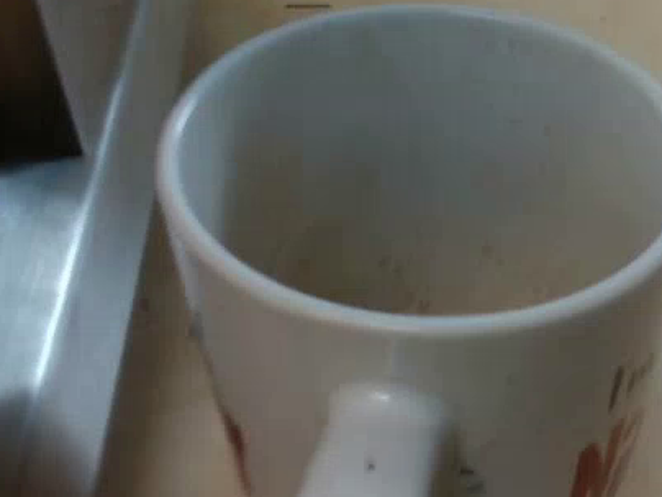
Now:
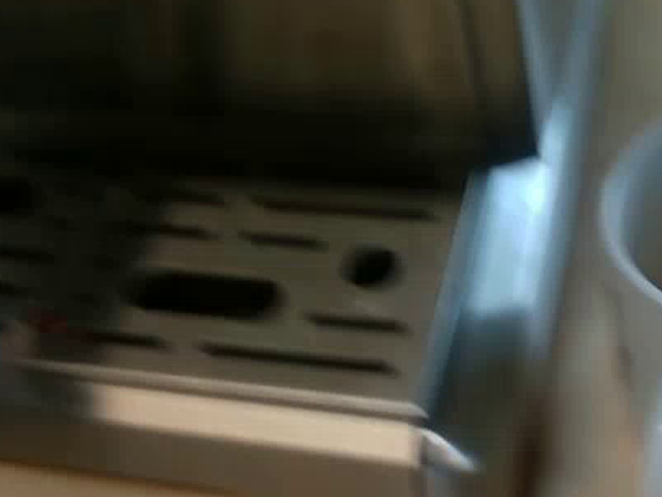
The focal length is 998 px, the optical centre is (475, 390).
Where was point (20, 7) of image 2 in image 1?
out of view
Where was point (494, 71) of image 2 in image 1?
out of view
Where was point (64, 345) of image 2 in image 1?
out of view
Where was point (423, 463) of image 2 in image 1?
out of view
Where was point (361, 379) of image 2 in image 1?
out of view
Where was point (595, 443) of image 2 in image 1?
out of view
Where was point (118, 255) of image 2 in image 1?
out of view
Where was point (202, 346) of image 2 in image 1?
out of view
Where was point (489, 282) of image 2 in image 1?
out of view
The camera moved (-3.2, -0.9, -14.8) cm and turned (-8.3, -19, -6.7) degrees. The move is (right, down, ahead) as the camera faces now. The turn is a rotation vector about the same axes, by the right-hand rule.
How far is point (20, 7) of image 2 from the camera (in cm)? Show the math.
Match in image 1: out of view, so can't triangulate
Depth ≈ 35.2 cm
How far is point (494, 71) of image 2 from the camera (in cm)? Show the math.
Match in image 1: out of view, so can't triangulate
Depth ≈ 33.8 cm
